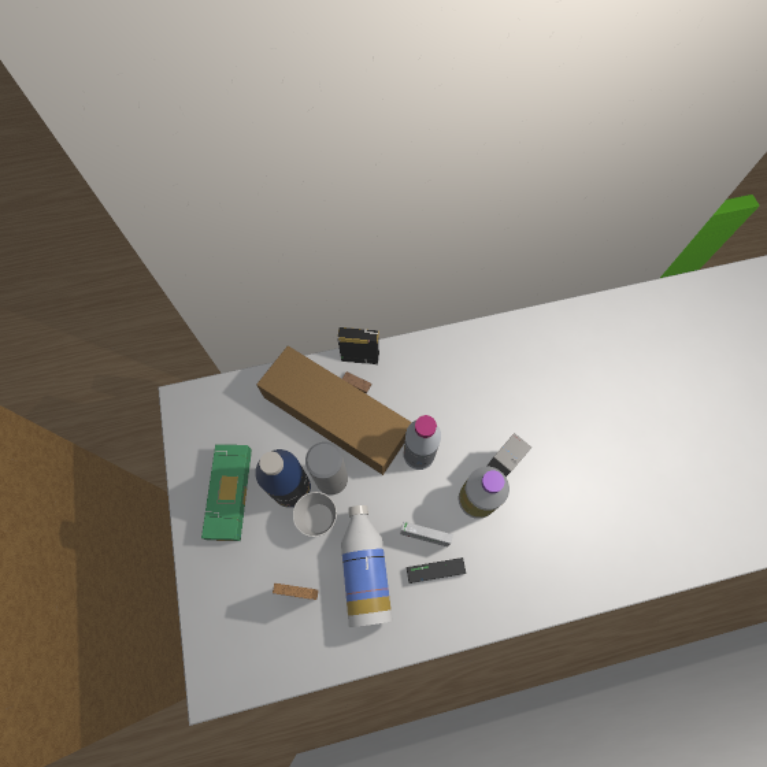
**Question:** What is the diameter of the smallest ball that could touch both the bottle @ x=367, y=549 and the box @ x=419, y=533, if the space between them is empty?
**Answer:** 30 mm

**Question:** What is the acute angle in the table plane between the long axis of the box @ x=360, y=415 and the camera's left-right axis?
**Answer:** 33°

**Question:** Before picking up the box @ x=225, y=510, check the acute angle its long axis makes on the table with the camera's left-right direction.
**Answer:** 88°

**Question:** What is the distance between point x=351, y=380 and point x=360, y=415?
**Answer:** 102 mm

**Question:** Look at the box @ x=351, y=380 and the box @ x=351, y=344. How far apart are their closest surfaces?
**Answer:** 21 mm

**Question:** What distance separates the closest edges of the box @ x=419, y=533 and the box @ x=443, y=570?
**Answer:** 20 mm

